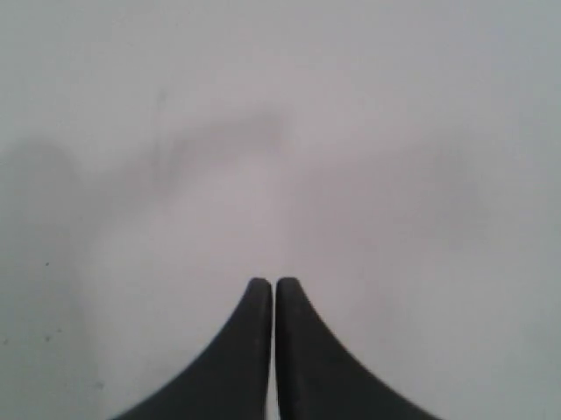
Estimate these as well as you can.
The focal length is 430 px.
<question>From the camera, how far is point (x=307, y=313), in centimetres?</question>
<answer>Depth: 9 cm.</answer>
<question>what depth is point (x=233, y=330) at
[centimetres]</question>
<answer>I'd say 9 cm.</answer>
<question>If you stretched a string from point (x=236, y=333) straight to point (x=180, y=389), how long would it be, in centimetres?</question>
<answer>The distance is about 2 cm.</answer>
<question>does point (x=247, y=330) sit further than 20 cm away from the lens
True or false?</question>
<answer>False</answer>
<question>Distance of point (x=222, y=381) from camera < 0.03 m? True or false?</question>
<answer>False</answer>
